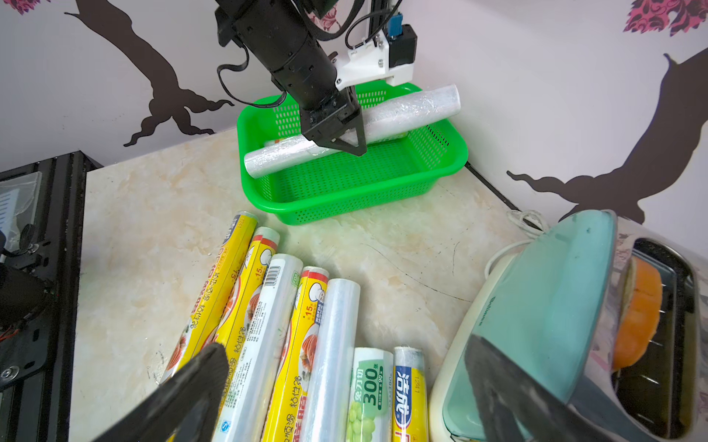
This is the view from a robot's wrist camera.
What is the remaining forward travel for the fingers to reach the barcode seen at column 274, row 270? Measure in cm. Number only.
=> 21.2
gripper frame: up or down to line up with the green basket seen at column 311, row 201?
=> down
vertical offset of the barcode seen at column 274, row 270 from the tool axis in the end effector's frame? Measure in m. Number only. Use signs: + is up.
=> -0.134
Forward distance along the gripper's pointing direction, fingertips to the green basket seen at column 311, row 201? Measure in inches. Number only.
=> 10.6
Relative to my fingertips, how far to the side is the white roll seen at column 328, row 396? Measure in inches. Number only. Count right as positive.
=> -0.8
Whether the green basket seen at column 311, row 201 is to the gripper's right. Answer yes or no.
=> no
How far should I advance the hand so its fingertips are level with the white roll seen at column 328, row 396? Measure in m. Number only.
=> 0.096
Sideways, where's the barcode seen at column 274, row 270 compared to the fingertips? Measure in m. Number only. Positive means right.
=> -0.101
